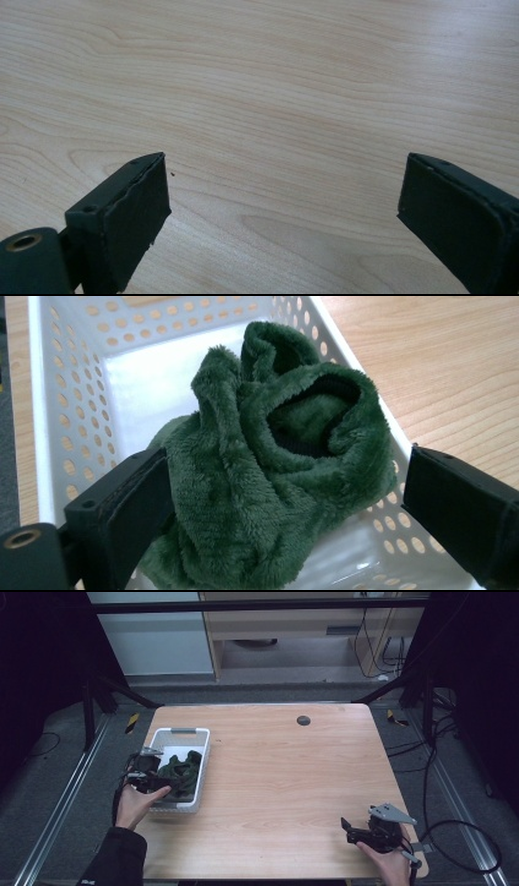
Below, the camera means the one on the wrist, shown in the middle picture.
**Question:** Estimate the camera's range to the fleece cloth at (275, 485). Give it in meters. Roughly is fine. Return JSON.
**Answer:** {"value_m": 0.11}

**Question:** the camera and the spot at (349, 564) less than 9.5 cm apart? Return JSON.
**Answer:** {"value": false}

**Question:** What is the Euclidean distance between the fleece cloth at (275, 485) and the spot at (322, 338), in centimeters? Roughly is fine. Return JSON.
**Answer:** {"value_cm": 11}

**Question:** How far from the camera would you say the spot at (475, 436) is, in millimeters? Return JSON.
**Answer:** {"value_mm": 218}

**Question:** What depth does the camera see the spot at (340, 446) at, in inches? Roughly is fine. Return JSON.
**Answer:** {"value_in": 5}

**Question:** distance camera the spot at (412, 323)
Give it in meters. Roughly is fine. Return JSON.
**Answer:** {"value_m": 0.26}

